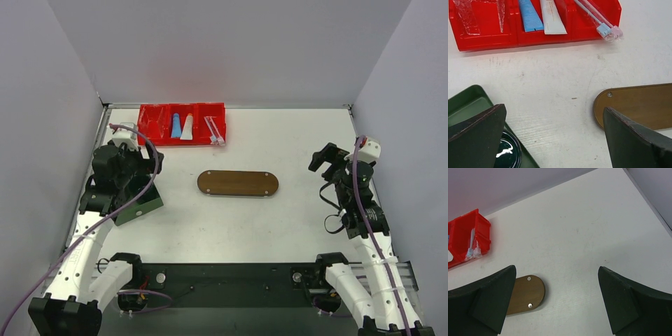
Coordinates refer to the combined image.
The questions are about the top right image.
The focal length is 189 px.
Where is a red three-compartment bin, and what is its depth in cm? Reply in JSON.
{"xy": [479, 43], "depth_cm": 38.6}
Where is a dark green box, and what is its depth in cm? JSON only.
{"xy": [469, 100], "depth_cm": 36.8}
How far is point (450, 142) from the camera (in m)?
0.077
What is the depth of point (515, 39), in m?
0.400
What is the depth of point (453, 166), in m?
0.079
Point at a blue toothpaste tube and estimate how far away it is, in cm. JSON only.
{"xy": [528, 14], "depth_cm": 41.9}
